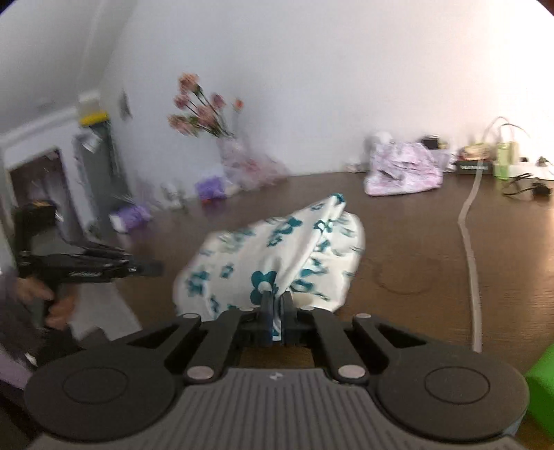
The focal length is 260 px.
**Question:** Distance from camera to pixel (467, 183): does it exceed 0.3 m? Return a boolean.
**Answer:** True

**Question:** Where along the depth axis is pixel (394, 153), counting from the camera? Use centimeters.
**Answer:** Approx. 56.5 cm.

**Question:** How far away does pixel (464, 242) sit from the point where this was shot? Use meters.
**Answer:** Approx. 0.271 m.

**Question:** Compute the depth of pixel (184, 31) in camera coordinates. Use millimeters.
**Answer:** Approx. 1074 mm.

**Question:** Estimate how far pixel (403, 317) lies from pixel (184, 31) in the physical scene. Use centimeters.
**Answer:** Approx. 166.1 cm.

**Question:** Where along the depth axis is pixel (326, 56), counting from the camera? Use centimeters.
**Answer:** Approx. 72.6 cm.

